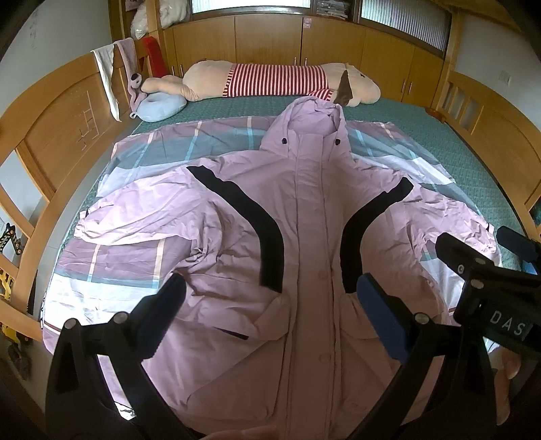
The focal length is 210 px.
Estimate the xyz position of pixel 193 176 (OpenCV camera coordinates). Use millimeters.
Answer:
(-186, -93, 477)

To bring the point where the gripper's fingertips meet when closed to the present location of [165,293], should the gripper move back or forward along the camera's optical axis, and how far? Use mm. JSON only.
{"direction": "back", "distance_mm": 44}

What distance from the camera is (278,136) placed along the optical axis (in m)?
0.552

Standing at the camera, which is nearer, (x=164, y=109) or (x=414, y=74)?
(x=164, y=109)

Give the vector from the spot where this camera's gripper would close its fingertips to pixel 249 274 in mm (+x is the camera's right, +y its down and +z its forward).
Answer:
(-34, 66, 206)

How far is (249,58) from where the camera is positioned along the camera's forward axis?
949mm

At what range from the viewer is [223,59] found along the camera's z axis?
94.1cm

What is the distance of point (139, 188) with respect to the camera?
0.470 metres

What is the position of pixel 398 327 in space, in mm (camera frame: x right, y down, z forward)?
(52, 46, 63)

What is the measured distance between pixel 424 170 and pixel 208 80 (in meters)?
1.011

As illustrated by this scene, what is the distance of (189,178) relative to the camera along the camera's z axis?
471 mm

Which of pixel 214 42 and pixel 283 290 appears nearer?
pixel 283 290

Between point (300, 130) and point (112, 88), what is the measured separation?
806 millimetres

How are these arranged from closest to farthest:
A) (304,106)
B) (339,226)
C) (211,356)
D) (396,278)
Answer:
1. (211,356)
2. (396,278)
3. (339,226)
4. (304,106)

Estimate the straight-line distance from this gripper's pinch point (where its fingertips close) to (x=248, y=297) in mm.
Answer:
198

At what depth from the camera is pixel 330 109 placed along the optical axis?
2.156 feet

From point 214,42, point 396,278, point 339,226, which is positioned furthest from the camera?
point 214,42

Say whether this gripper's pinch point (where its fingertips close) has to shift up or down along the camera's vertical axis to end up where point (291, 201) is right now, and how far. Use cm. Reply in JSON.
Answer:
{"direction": "up", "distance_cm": 6.5}

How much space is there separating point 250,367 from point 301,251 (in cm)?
22.6

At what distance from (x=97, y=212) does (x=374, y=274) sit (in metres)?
0.669

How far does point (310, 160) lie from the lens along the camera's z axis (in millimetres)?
533

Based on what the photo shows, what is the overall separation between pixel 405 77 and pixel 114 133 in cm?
170.0

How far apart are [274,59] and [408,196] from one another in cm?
103.9

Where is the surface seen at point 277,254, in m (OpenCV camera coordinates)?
(0.013, 0.072, 0.377)

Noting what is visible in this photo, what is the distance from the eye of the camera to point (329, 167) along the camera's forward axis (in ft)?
1.727

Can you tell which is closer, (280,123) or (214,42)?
(280,123)

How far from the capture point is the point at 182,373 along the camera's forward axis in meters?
0.214
